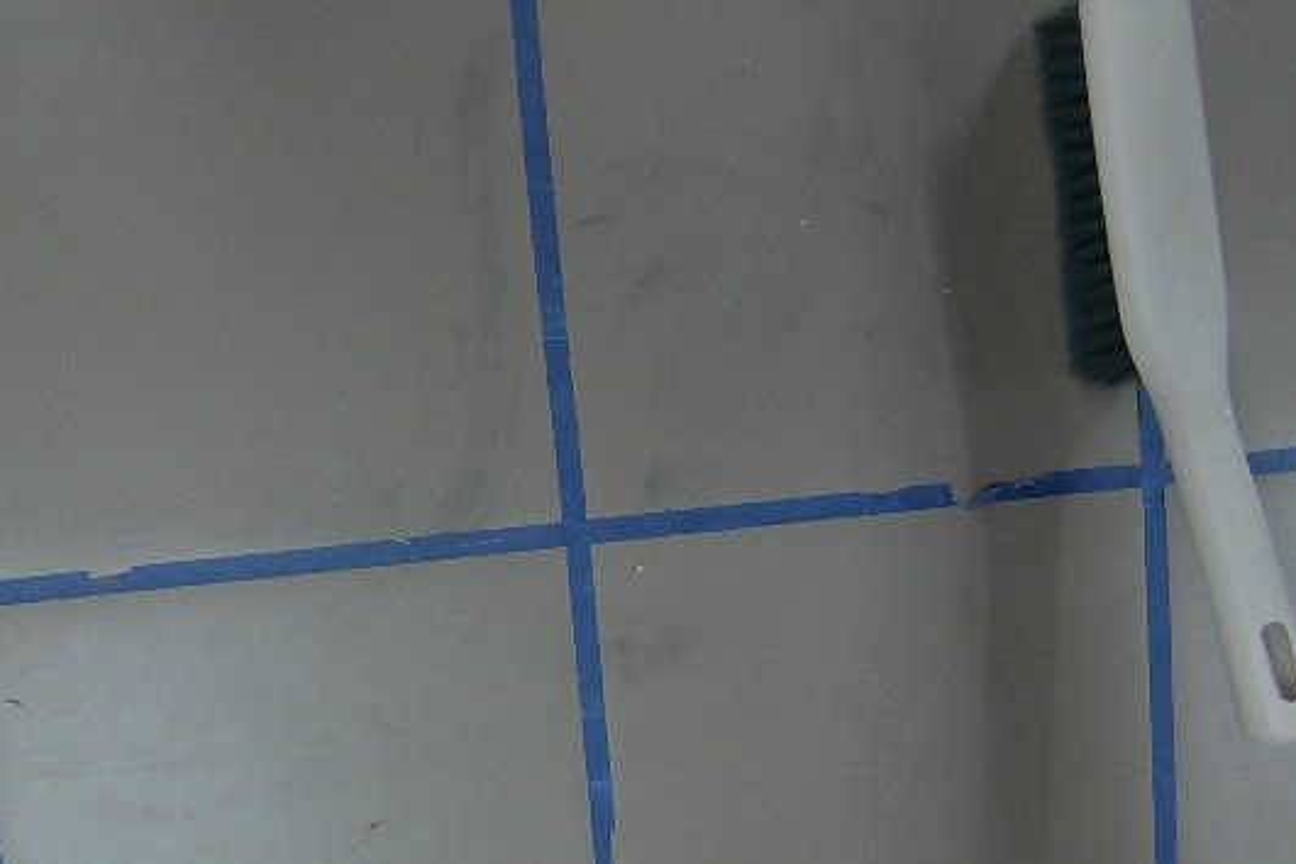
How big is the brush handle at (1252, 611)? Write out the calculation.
Real size ≈ 12.4 cm
Opposite edges: (1193, 395), (1288, 741)
Size in the image = √((1288 - 1193)² + (741 - 395)²) = 359 px
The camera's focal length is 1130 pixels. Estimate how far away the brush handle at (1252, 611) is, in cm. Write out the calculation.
Depth = focal length × real size / size in the image = 1130 × 12.4 / 359 = 39.0 cm
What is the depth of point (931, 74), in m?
0.44
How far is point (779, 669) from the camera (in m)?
0.46
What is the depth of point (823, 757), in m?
0.47
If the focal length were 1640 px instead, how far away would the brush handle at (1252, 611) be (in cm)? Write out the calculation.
Depth = focal length × real size / size in the image = 1640 × 12.4 / 359 = 56.6 cm
